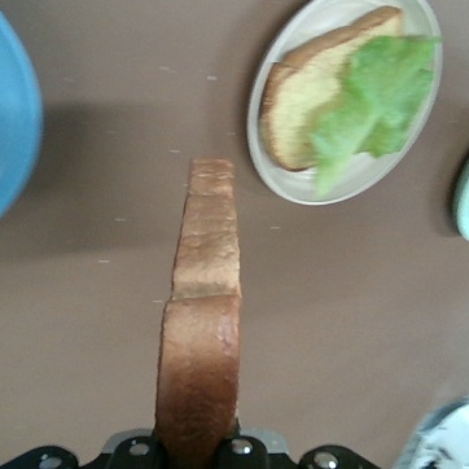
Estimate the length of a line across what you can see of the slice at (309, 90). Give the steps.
True size ~ 12.6 cm
Endpoints: (270, 150), (356, 20)
Apparent size = sqrt((356 - 270)**2 + (150 - 20)**2) = 156 px
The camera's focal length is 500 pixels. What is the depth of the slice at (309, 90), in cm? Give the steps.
Distance = focal length * true size / apparent size = 500 * 12.6 / 156 = 40.4 cm
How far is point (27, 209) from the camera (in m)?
0.362
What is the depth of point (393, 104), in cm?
42.7
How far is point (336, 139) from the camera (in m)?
0.399
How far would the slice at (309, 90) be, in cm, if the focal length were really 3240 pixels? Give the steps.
Distance = focal length * true size / apparent size = 3240 * 12.6 / 156 = 261.7 cm
